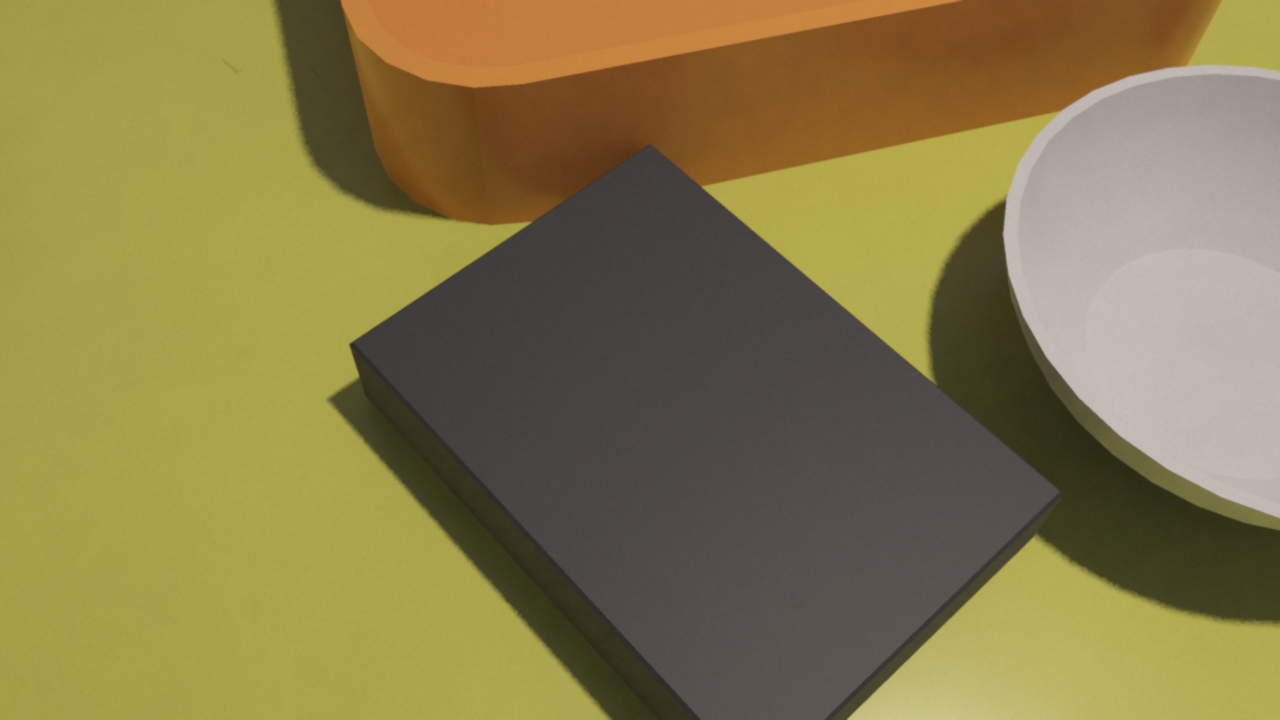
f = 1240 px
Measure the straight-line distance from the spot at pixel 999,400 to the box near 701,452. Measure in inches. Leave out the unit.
3.2
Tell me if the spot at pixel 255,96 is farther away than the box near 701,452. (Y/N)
Y
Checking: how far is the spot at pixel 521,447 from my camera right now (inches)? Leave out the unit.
10.1
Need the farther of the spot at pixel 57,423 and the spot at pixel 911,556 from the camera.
spot at pixel 57,423
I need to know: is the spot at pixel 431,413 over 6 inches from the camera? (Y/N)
Y
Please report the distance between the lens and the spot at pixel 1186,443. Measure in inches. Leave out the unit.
11.2
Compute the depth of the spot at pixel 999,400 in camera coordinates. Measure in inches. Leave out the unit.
11.6
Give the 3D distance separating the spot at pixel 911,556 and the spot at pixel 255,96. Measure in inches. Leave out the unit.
8.5
